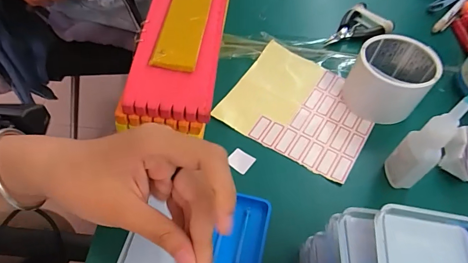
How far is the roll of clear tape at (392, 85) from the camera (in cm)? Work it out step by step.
Edges: (413, 39), (371, 122)
Real size ≈ 9.7 cm
Apparent size = √((413 - 371)² + (122 - 39)²) = 93 px
Focal length ≈ 350 px
Distance = focal length × real size / apparent size = 350 × 9.7 / 93 = 36.5 cm
